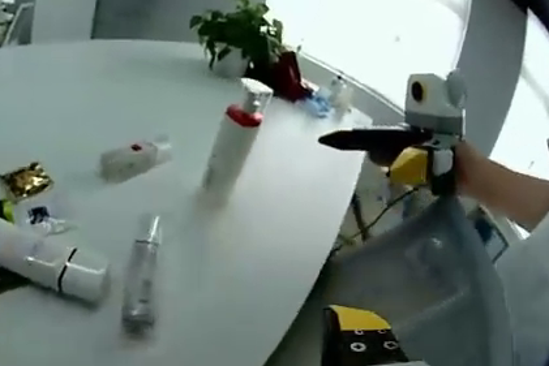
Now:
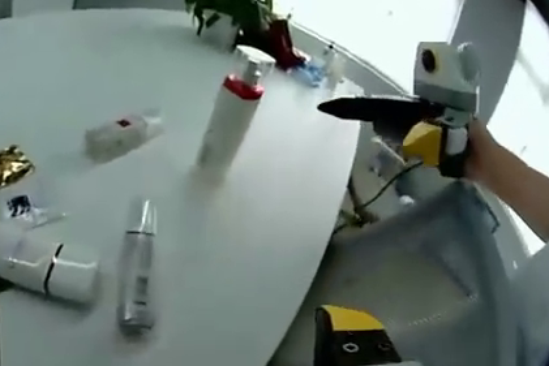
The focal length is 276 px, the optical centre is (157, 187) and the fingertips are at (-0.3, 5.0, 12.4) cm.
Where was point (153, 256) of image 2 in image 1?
[158, 263]
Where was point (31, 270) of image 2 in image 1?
[47, 268]
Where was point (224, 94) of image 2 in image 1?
[227, 122]
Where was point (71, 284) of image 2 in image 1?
[82, 284]
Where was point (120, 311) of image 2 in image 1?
[126, 310]
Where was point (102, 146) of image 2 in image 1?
[115, 168]
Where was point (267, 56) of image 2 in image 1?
[266, 87]
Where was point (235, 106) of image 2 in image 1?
[236, 133]
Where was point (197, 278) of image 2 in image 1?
[198, 286]
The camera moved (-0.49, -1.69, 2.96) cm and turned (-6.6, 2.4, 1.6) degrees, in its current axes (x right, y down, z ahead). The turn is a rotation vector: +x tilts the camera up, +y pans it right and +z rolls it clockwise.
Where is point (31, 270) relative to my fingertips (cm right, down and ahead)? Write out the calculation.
In image 1: (47, 268)
Lens distortion: large, but it has little effect on this depth
With the camera's turn undone = (47, 268) rotated by (6.6, -2.4, -1.6) degrees = (38, 239)
Parallax in y = 239 - 270 = -31 px
Pixels from centre = 239 - 187 = 52 px
Depth = (focal length · move down - pixels from centre · move ahead) / parallax = (276 · (-1.69) - 52 · 2.96) / (-31) = (-466.44 - 153.92) / (-31) = -620.36 / (-31) = 20.0 cm
Right of the camera ≈ -10.2 cm
Down from the camera ≈ 6.7 cm
From the fingertips = (right, down, depth) - fingertips = (-10.2, 6.7, 20.0) - (-0.3, 5.0, 12.4) = (-9.9, 1.7, 7.6) cm
If I closed now, would that point be between the fingertips? no
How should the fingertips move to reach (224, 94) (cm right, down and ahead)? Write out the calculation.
In image 1: (227, 122)
Lens distortion: small
With the camera's turn undone = (227, 122) rotated by (6.6, -2.4, -1.6) degrees = (215, 86)
Parallax in x = 215 - 224 = -9 px, too small to triangulate
Depth ≈ 27.9 cm
Right of the camera ≈ 7.2 cm
Down from the camera ≈ -10.0 cm
From the fingertips = (right, down, depth) - fingertips = (7.2, -10.0, 27.9) - (-0.3, 5.0, 12.4) = (7.5, -15.0, 15.5) cm
If I closed now, would that point be between the fingertips? no
